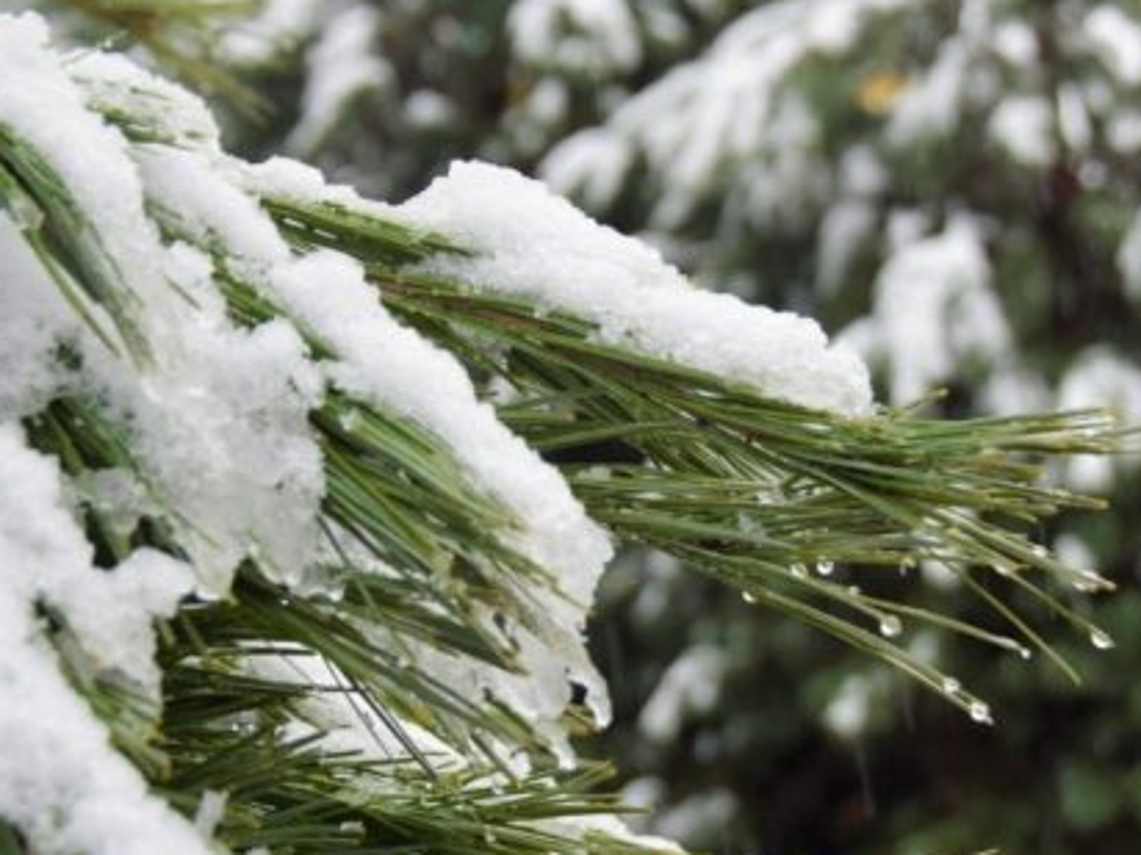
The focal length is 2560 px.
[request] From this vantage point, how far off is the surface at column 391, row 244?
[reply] 47.0 centimetres.
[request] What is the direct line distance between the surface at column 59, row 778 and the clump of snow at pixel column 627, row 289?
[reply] 13.6 centimetres.
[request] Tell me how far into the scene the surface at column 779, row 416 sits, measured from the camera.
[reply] 46.4 centimetres.
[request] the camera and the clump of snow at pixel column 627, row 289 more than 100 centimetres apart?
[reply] No.
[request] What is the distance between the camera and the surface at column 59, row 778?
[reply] 40.6 centimetres.
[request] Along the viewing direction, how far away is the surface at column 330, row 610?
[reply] 45.1 centimetres.
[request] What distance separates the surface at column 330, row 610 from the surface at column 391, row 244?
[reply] 6.9 centimetres.
